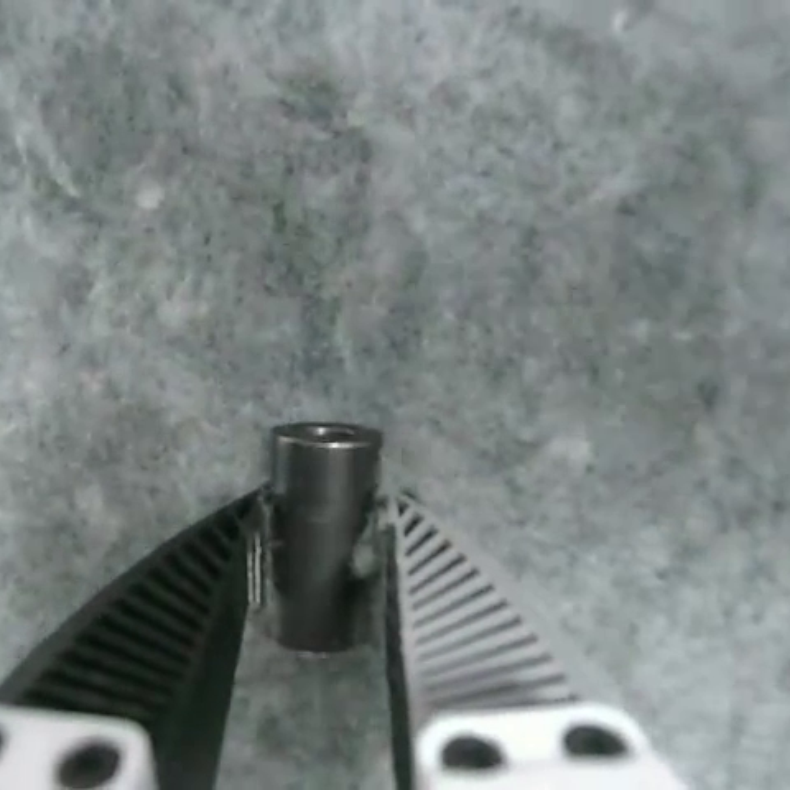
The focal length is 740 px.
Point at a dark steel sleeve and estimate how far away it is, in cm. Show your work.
Pixel: (321, 461)
Endpoints: (323, 652), (326, 423)
Span in the image = √((326 - 323)² + (652 - 423)²) = 229 px
True span ≈ 3.7 cm
Depth = focal length · true span / span in the image = 740 · 3.7 / 229 = 12.0 cm
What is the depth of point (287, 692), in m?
0.135
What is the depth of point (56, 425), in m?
0.144
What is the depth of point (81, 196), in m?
0.135
